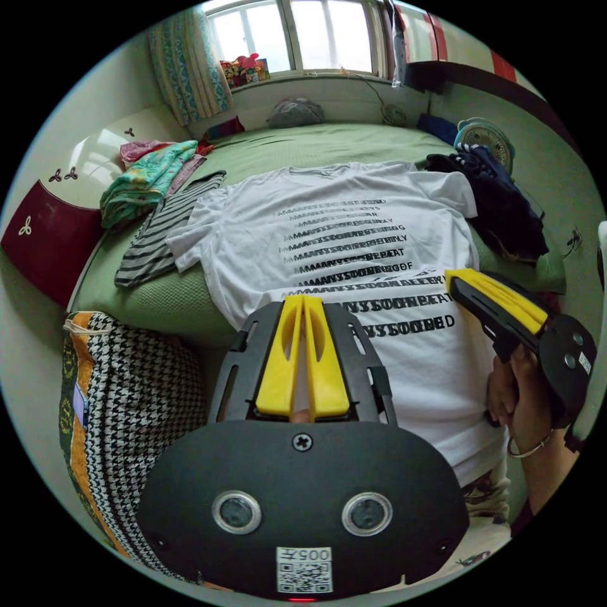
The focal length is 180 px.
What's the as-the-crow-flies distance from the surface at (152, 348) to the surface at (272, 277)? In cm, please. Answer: 47.5 centimeters
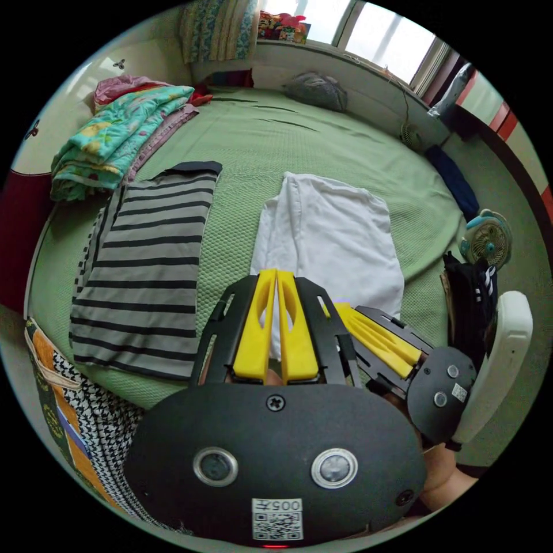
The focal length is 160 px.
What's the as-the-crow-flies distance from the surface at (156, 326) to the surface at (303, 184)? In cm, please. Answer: 38.2 centimeters
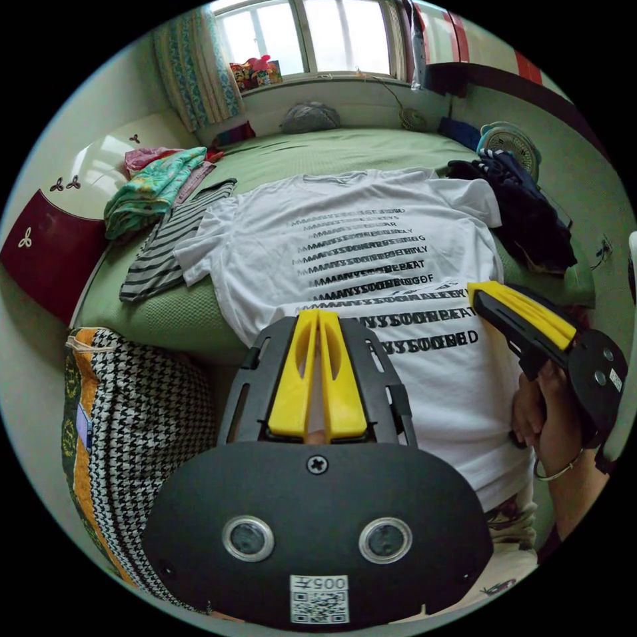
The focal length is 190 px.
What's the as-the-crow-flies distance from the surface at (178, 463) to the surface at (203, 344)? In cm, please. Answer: 47.9 centimeters
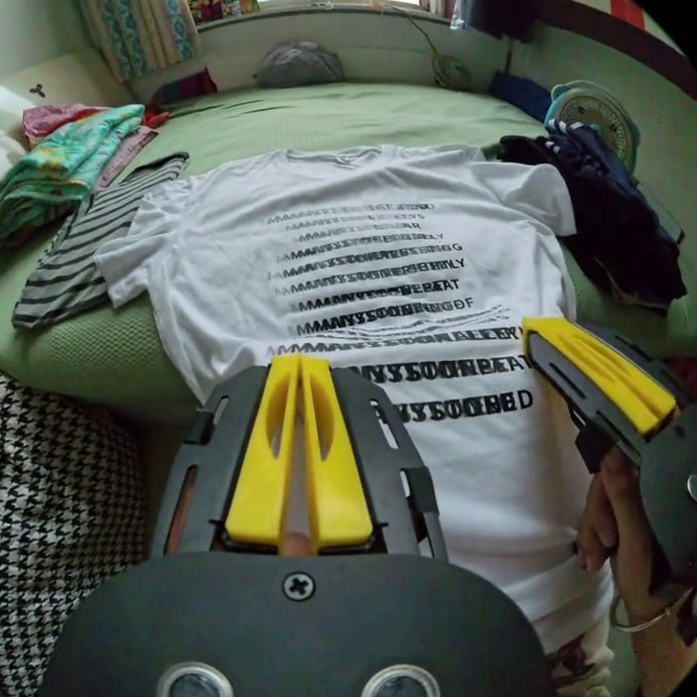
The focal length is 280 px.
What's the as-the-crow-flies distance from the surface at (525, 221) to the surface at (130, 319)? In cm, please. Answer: 59.2 centimeters
